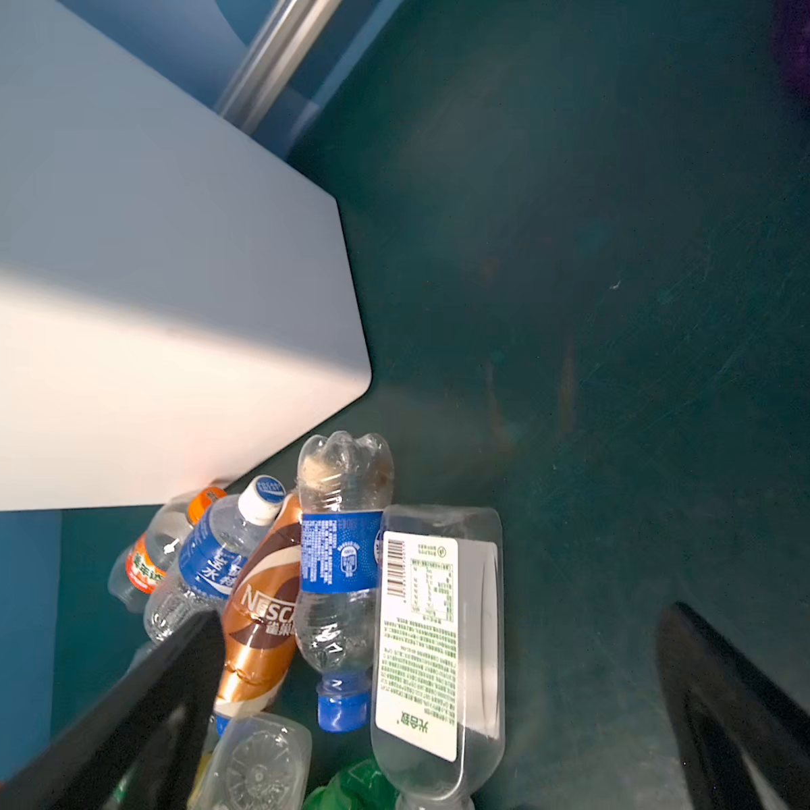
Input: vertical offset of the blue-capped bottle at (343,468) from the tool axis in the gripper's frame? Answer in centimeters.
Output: Down: 8.5 cm
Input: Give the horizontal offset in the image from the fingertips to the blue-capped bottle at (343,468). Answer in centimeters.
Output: Left: 4.7 cm
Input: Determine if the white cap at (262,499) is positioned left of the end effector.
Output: Yes
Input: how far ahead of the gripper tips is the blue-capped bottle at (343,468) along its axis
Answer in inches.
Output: 6.5 in
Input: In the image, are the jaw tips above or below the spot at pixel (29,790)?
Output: Above
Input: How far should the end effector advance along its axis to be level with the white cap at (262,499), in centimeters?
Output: 20.6 cm
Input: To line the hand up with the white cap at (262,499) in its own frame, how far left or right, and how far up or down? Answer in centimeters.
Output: Left: 11.9 cm and down: 14.2 cm
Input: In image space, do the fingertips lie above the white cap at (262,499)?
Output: No
